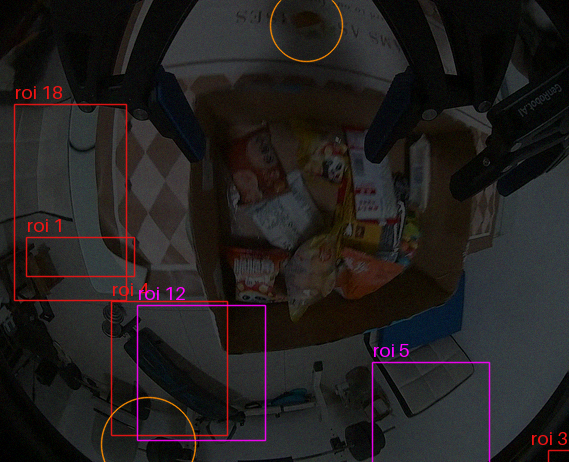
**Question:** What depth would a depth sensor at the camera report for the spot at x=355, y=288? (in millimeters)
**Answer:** approx. 288mm

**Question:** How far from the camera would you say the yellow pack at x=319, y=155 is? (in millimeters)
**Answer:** approx. 250mm

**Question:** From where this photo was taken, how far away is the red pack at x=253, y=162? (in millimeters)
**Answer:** approx. 267mm

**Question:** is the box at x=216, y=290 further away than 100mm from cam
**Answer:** yes

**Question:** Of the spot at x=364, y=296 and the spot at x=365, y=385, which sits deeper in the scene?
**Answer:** the spot at x=365, y=385

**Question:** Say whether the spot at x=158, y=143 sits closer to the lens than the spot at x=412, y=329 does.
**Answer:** yes

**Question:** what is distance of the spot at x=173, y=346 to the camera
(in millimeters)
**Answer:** approx. 1259mm

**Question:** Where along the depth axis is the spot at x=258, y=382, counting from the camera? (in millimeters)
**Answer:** approx. 1482mm

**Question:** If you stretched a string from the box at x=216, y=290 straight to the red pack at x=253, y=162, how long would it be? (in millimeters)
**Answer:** approx. 161mm

